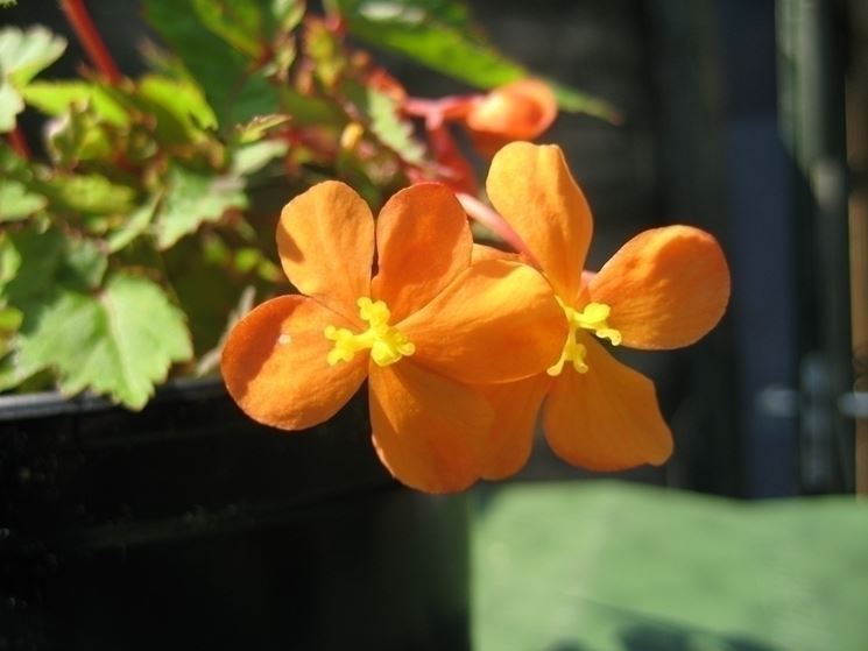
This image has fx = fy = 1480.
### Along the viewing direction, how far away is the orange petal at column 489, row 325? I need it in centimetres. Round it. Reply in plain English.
From where the picture was taken, the orange petal at column 489, row 325 is about 22 centimetres away.

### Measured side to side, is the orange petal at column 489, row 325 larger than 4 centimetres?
no

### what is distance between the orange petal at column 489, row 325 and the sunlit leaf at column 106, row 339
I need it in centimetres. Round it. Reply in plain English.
In the real scene, the orange petal at column 489, row 325 and the sunlit leaf at column 106, row 339 are separated by 8 centimetres, point to point.

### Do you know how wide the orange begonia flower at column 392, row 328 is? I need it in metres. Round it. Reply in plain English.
From the image, the width of the orange begonia flower at column 392, row 328 is estimated at 0.04 metres.

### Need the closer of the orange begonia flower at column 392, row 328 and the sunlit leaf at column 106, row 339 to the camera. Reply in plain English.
Between the orange begonia flower at column 392, row 328 and the sunlit leaf at column 106, row 339, the one closer to the camera is the orange begonia flower.

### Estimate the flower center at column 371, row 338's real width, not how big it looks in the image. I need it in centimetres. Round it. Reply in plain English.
Measured across, the flower center at column 371, row 338 comes to 1 centimetre.

